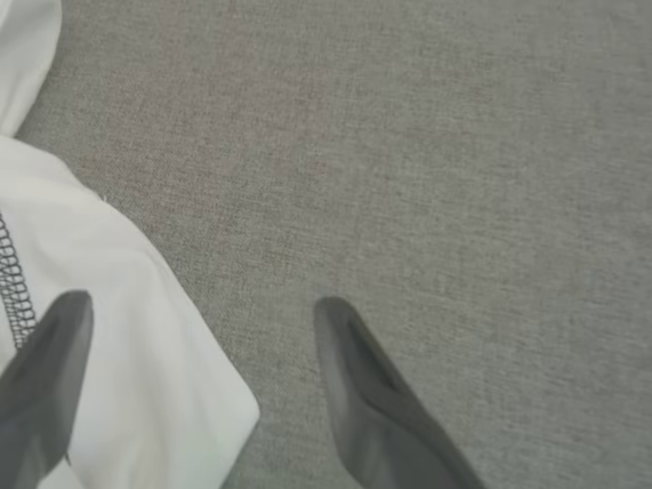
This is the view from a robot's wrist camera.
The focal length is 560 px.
- What depth does the camera see the point at [71, 207] at?
- 153mm
- From the camera's viewpoint, is the point at [53, 134] closer in than the point at [493, 418]?
- Nope
- How far back from the lens is the point at [534, 39]?
- 243mm
- Distance of the point at [157, 486] from the lens?
- 129mm
- depth from camera for the point at [634, 362]
- 177mm
